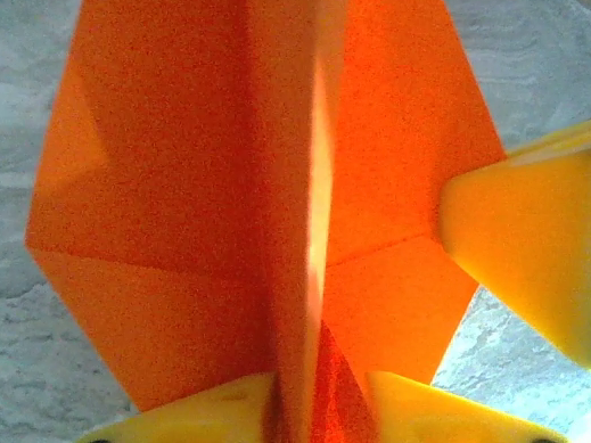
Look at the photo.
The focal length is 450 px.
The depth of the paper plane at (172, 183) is 3.6 in.
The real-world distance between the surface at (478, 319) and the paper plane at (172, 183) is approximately 3.7 in.
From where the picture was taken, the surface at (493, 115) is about 4.7 in away.
